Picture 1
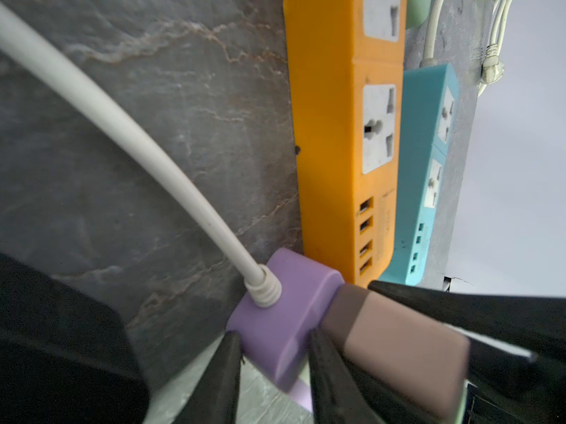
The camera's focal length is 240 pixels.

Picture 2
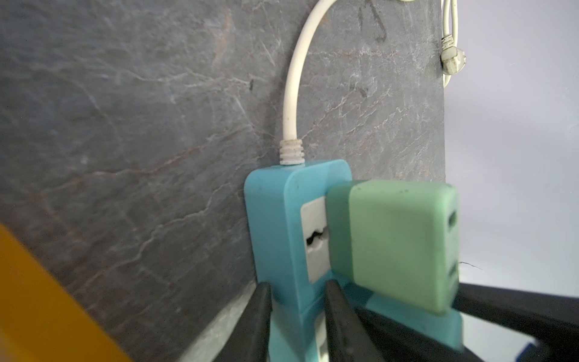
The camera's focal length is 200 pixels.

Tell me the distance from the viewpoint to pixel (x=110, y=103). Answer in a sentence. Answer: In this image, the depth of pixel (x=110, y=103) is roughly 6.9 centimetres.
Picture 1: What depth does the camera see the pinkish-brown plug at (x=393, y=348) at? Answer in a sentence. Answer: The pinkish-brown plug at (x=393, y=348) appears at a camera distance of 8.3 centimetres.
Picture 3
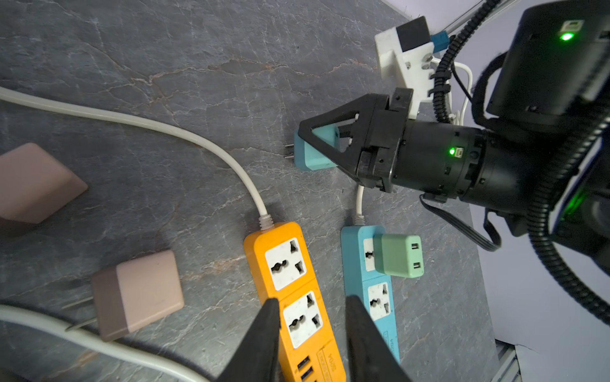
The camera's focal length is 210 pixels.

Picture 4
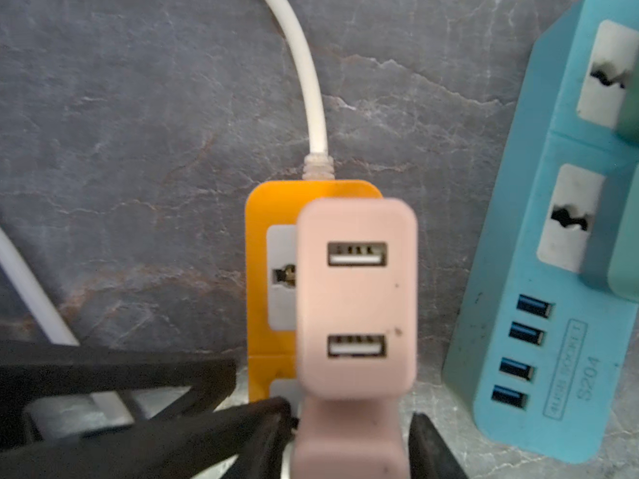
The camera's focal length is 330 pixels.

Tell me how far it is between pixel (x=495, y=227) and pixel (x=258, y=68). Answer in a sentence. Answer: As the crow flies, pixel (x=495, y=227) to pixel (x=258, y=68) is 11.9 centimetres.
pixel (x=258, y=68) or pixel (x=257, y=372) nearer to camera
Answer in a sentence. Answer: Weighing pixel (x=258, y=68) against pixel (x=257, y=372) for camera distance, the nearer is pixel (x=257, y=372).
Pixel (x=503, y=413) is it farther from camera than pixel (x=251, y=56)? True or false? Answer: False.
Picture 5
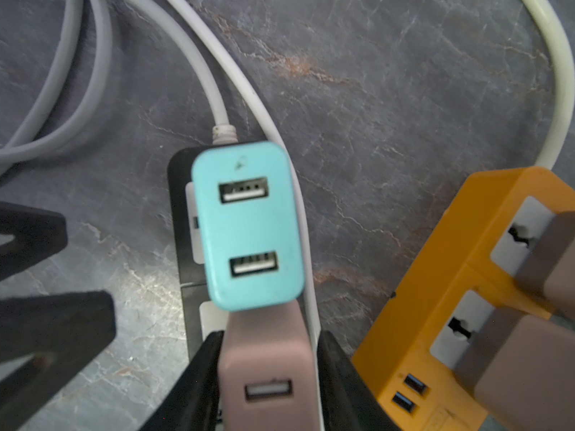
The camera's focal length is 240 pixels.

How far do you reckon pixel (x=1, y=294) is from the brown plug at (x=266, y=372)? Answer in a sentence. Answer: The straight-line distance between pixel (x=1, y=294) and the brown plug at (x=266, y=372) is 16.2 centimetres.
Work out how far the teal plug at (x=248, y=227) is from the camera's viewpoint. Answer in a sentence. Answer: The depth of the teal plug at (x=248, y=227) is 6.2 centimetres.
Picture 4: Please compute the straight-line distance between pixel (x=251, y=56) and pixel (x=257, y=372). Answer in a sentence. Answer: Taking depth into account, pixel (x=251, y=56) and pixel (x=257, y=372) are 12.2 centimetres apart.
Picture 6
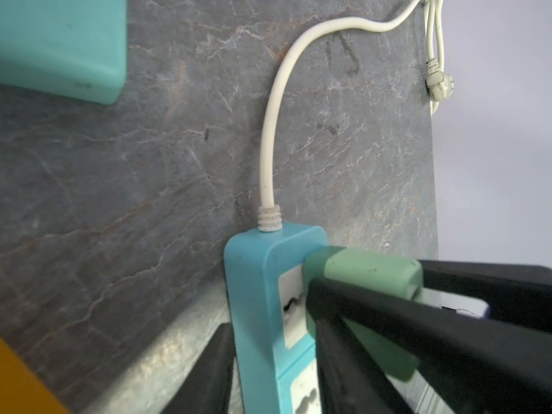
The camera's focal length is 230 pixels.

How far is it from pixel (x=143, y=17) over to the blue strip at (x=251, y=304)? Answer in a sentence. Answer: The segment joining pixel (x=143, y=17) and the blue strip at (x=251, y=304) has a length of 12.4 centimetres.
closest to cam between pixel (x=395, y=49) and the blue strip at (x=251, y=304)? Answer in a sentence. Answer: From the camera's viewpoint, the closer of pixel (x=395, y=49) and the blue strip at (x=251, y=304) is the blue strip at (x=251, y=304).
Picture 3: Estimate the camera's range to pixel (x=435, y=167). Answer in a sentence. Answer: Pixel (x=435, y=167) lies at roughly 16.2 centimetres from the camera.
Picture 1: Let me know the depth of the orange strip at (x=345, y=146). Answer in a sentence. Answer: The picture puts the orange strip at (x=345, y=146) at a depth of 10.0 centimetres.
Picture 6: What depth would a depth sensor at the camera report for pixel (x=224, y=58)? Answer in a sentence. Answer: Pixel (x=224, y=58) has a depth from the camera of 11.9 centimetres.
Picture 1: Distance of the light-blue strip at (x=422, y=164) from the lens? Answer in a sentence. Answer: Seen from the camera, the light-blue strip at (x=422, y=164) lies at a depth of 18.0 centimetres.
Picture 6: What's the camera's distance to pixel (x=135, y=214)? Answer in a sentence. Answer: Pixel (x=135, y=214) has a depth from the camera of 9.4 centimetres.
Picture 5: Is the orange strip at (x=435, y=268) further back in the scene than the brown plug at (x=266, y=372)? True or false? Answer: True.
